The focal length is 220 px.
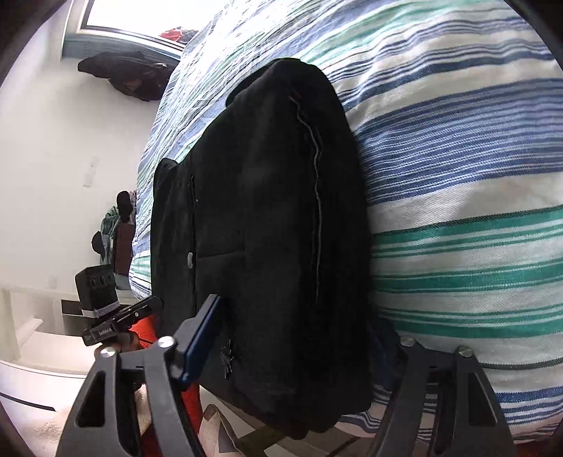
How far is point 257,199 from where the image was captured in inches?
3.74

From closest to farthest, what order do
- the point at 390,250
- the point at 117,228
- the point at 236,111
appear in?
the point at 390,250, the point at 236,111, the point at 117,228

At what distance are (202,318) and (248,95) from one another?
118 mm

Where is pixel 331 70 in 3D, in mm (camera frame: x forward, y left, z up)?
(129, -36, 120)

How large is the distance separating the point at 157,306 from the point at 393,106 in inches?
11.39

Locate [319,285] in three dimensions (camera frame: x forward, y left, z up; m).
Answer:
(0.086, -0.016, -0.023)

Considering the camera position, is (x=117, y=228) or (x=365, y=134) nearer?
(x=365, y=134)

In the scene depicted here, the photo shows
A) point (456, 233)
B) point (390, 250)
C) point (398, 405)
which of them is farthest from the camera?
point (390, 250)

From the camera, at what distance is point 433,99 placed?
73 millimetres

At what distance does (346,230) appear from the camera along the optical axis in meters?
0.09

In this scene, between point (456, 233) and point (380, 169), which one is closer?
point (456, 233)

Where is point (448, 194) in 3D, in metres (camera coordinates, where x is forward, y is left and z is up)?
(0.070, -0.069, 0.015)

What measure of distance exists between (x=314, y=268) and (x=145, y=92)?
9.464ft

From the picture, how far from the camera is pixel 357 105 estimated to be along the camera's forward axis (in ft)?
0.35

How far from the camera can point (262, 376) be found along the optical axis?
0.09m

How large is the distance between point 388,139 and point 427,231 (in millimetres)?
49

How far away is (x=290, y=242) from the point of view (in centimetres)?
8.6

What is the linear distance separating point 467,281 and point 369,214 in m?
0.06

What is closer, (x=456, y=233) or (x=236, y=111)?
(x=456, y=233)

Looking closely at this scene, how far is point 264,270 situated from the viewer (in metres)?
0.09

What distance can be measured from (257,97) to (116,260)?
72.44 inches

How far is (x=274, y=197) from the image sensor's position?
0.298ft

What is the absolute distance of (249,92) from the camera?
0.339 feet
